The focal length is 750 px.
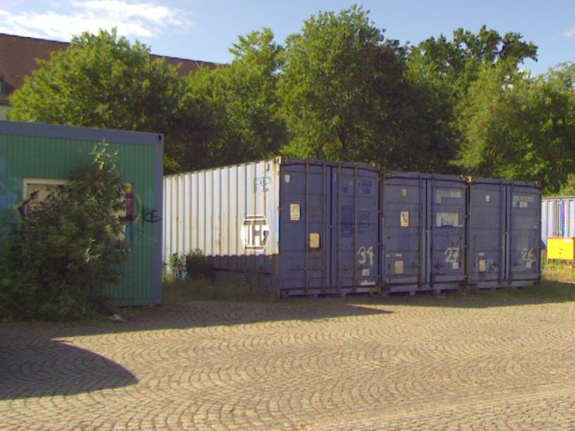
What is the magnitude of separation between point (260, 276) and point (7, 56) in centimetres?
6370

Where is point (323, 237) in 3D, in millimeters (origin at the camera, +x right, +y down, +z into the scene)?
(721, 438, 15018)

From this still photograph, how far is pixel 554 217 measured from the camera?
1045 inches

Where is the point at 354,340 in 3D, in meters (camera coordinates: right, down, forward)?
(0.87, 1.55, 9.59)

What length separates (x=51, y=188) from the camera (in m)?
11.6

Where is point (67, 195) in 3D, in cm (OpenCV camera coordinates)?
(-351, -31, 1215)

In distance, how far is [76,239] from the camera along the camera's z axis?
11267 mm

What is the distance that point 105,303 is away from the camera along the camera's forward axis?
1195cm

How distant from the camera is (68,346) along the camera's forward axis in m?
8.93

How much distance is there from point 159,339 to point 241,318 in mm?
2165

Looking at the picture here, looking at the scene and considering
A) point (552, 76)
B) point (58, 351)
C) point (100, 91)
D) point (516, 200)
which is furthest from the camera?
point (552, 76)

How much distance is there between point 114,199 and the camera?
1241cm

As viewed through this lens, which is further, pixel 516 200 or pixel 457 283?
pixel 516 200

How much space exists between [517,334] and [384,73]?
30.9 metres

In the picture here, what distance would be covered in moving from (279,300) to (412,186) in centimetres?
423

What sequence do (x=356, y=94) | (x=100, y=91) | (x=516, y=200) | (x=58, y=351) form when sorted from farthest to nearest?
1. (x=356, y=94)
2. (x=100, y=91)
3. (x=516, y=200)
4. (x=58, y=351)

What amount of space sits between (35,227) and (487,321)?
7.13 meters

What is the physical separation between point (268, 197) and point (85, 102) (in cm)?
1955

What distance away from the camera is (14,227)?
39.6ft

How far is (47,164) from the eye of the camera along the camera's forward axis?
1248 cm

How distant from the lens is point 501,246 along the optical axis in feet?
58.1

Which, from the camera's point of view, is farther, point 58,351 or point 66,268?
point 66,268
